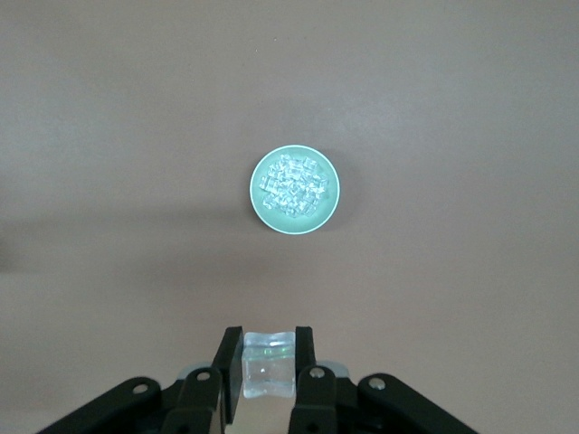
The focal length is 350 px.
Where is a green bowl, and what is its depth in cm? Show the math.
Location: (282, 223)
Edge pixels: (255, 170), (334, 209)
Span in the image = sqrt((334 - 255)^2 + (209 - 170)^2) = 88 px
True span: about 13.3 cm
Depth = focal length * true span / span in the image = 350 * 13.3 / 88 = 52.9 cm
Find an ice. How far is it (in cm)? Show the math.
Location: (268, 357)
Edge pixels: (268, 334), (268, 394)
Span in the image = 394 - 334 = 60 px
True span: about 2.6 cm
Depth = focal length * true span / span in the image = 350 * 2.6 / 60 = 15.2 cm
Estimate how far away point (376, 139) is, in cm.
55.9
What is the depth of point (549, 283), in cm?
59.4
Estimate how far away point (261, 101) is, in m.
0.55
